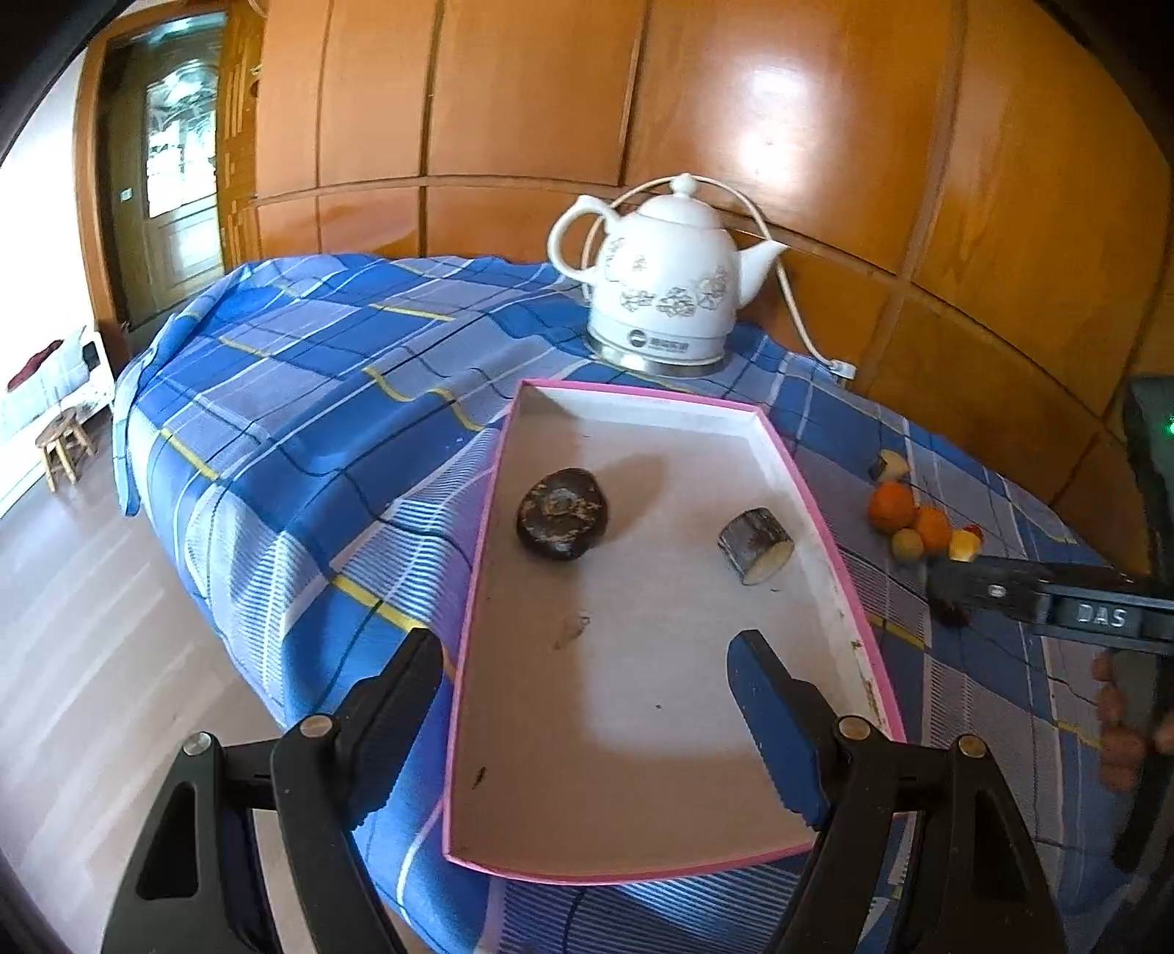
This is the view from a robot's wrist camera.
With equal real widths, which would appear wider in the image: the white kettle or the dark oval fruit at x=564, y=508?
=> The dark oval fruit.
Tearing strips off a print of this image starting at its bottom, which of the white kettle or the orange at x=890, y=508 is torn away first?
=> The orange.
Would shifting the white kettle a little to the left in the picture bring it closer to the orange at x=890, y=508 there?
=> No.
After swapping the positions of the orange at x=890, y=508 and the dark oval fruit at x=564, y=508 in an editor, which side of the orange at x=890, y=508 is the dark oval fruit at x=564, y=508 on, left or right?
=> Right.
